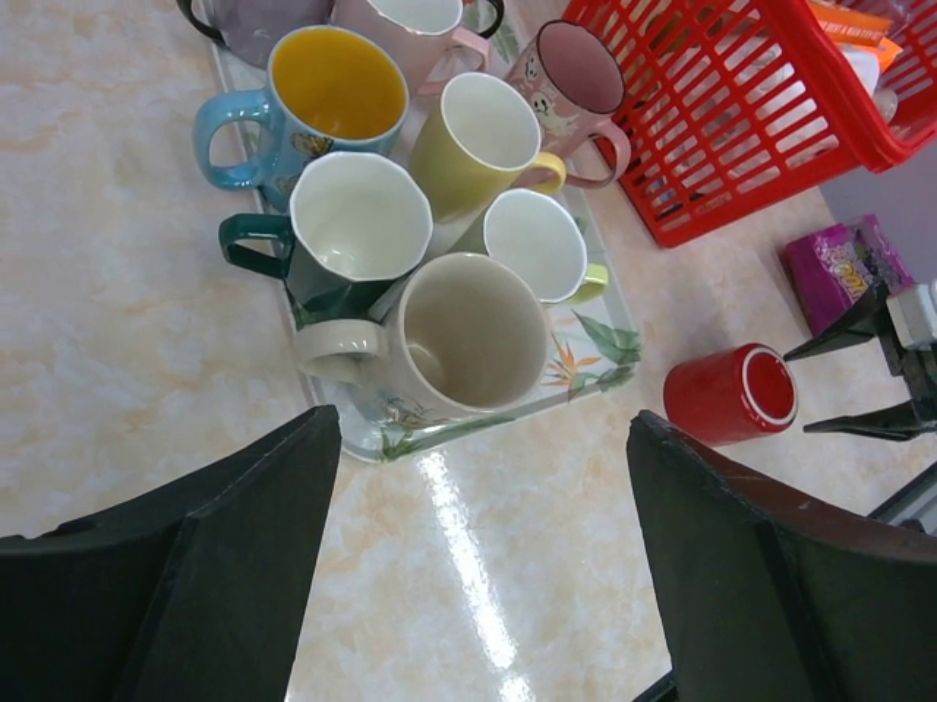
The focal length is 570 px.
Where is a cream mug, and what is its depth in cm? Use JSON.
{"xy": [457, 351], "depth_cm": 40.6}
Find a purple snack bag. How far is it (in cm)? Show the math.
Pixel: (841, 259)
Opposite edges: (796, 293), (889, 243)
Apparent span = sqrt((889 - 796)^2 + (293 - 243)^2) = 106 px
Actual span: about 12.9 cm
Depth = focal length * actual span / apparent span = 570 * 12.9 / 106 = 69.4 cm
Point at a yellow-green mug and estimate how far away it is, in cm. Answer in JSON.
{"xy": [476, 145], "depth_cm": 42.3}
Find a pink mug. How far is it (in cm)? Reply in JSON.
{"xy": [567, 73], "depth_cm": 44.0}
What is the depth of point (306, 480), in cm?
12.4
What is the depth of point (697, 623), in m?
0.099
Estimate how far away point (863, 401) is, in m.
0.702
